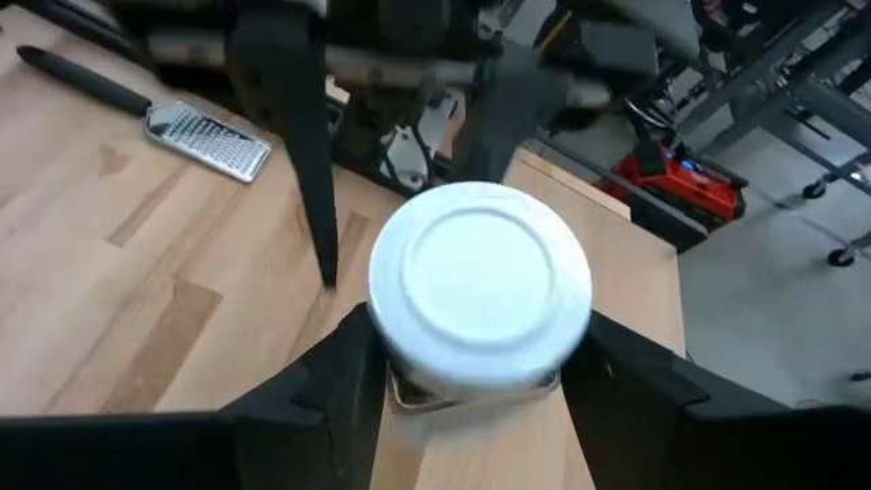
Prompt: Give the depth of the white lid relative to the camera. Use inches.
Response: 3.2

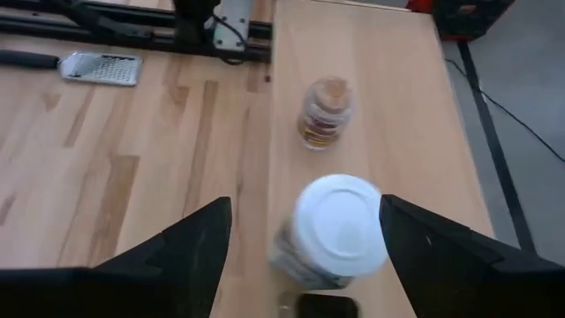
Prompt: Give the depth of the white lid relative to the camera. Use inches.
Response: 4.9

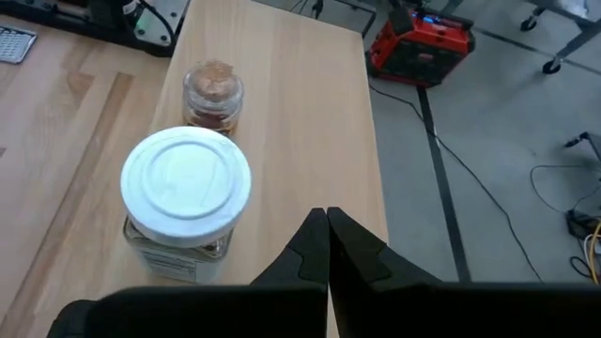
Prompt: Give the depth of the jar @ (213, 88) relative to the camera. Use inches.
Response: 7.7

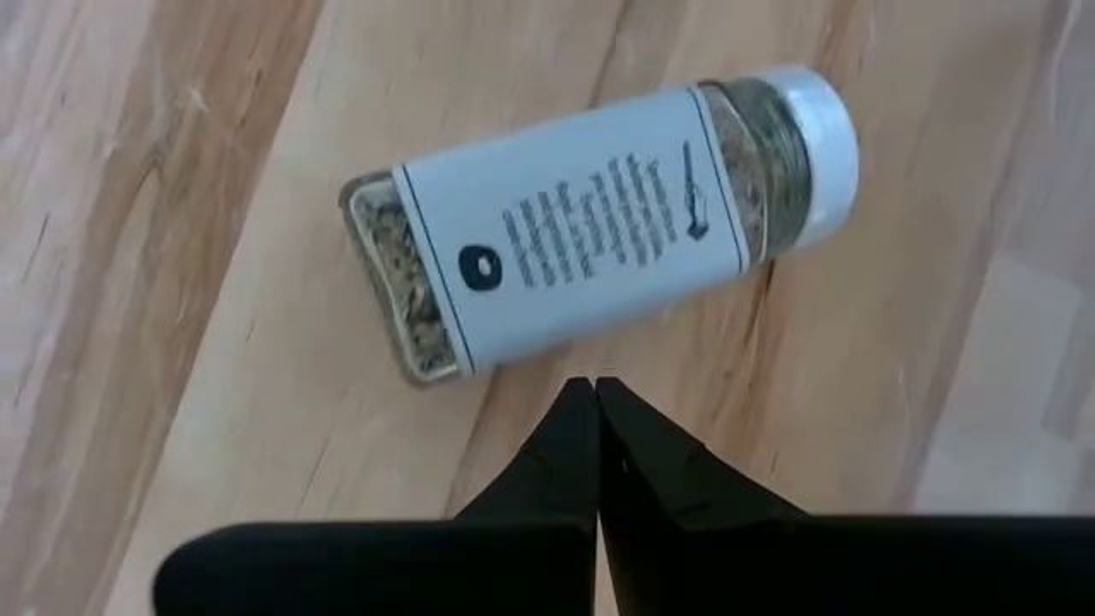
Prompt: Give the depth of the white lid relative to the camera. Use inches.
Response: 4.7

